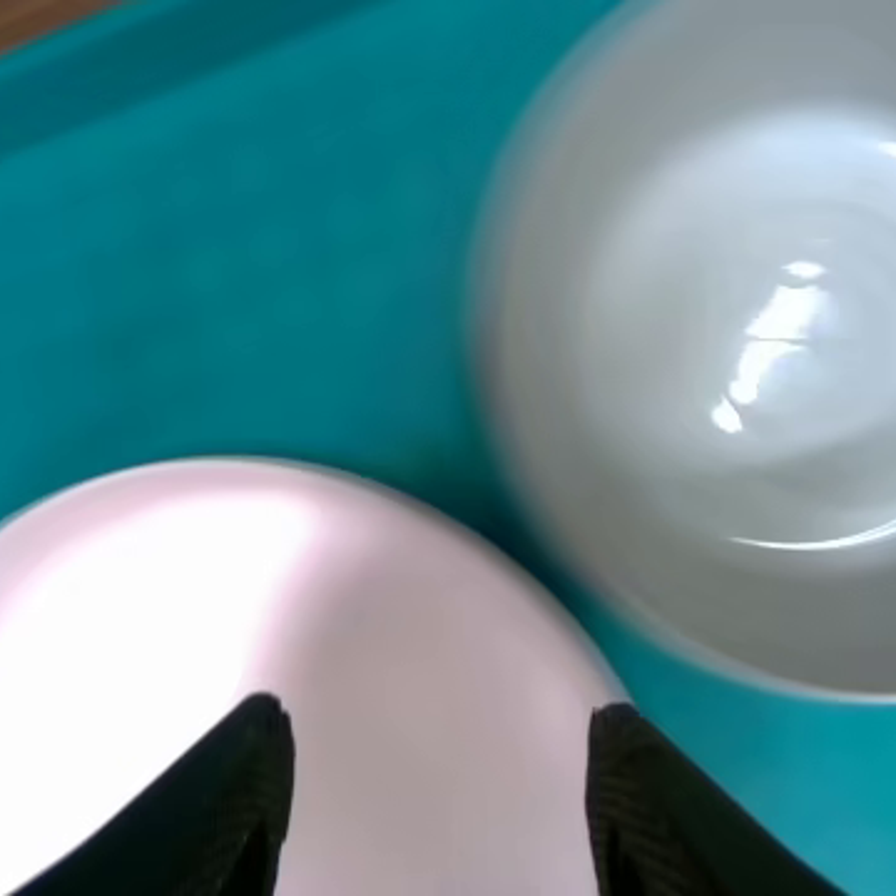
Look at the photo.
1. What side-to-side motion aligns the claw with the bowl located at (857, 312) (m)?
Right by 0.085 m.
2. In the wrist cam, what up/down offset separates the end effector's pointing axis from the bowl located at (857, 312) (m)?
Up by 0.026 m.
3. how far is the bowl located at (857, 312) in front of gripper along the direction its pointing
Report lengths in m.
Approx. 0.088 m.
